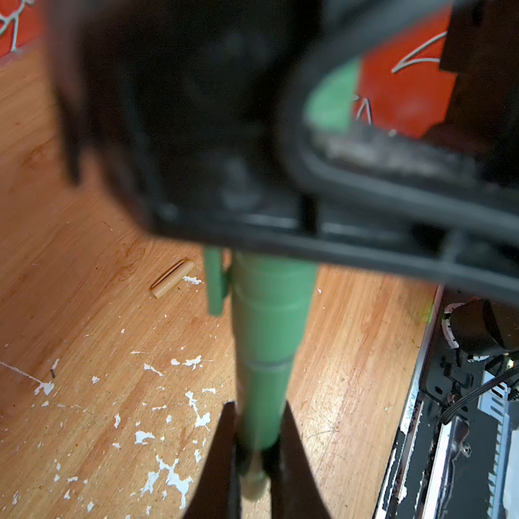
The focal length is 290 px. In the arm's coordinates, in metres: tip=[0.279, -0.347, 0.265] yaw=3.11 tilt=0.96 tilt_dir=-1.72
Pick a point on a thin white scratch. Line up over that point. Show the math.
Thin white scratch: pixel (46, 386)
Going straight down, the gripper lands at: (248, 415)
Error right in the image ~ -0.164 m
Error up in the image ~ 0.024 m
Image right, in the arm's axes = (cos(yaw), sin(yaw)) = (cos(3.11), sin(3.11)) = (-1.000, 0.032)
Image up, in the arm's axes = (-sin(yaw), cos(yaw)) = (-0.032, -1.000)
Move = error right * image right + error up * image up = -0.164 * (-1.000, 0.032) + 0.024 * (-0.032, -1.000) = (0.163, -0.029) m
Goal = tip + move = (0.279, -0.347) + (0.163, -0.029) = (0.442, -0.376) m
Length of the move = sqrt(0.163**2 + (-0.029)**2) = 0.166 m
Lined up before moving (within 0.02 m)? 0.166 >= 0.02, so no
